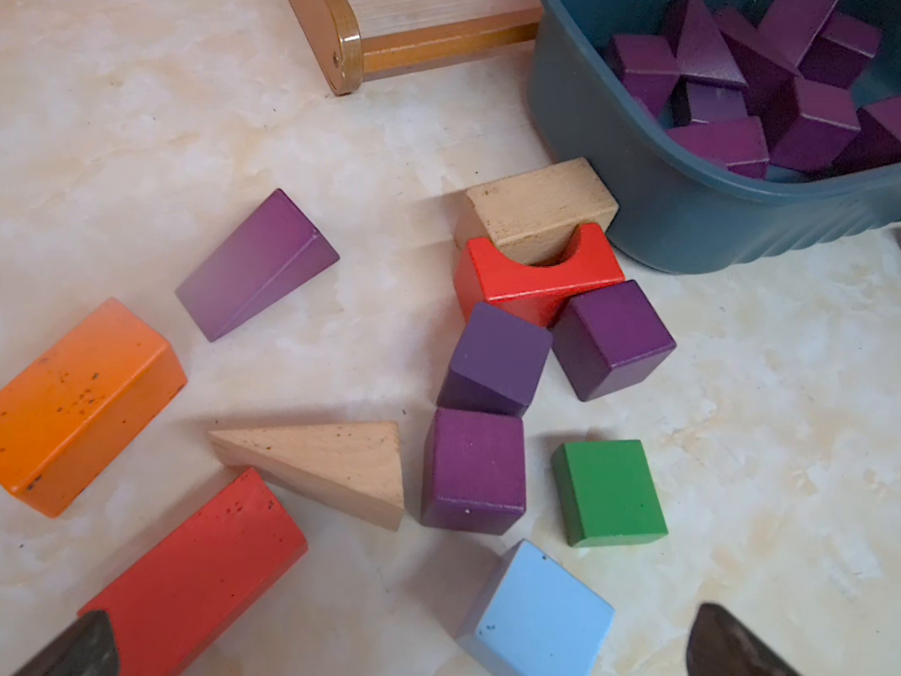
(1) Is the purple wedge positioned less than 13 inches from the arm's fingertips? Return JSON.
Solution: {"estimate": true}
